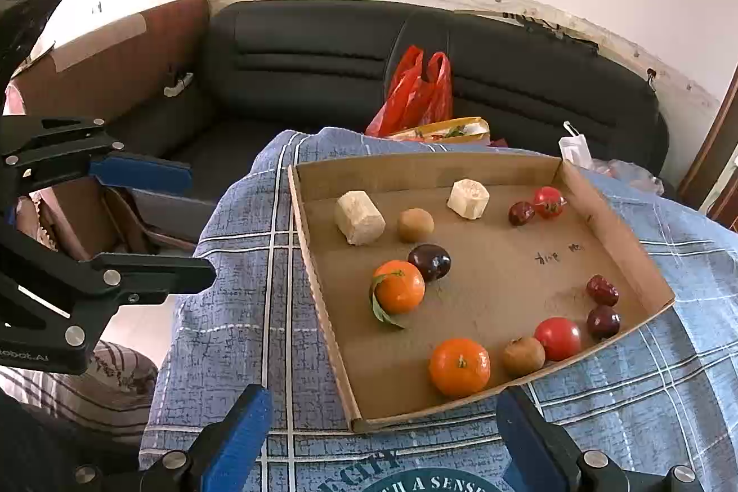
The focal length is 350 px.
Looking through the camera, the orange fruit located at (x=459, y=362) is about 18.5 centimeters away.
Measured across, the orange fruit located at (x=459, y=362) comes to 3.5 centimeters.
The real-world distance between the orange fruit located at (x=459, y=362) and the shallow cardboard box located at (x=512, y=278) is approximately 11.0 centimeters.
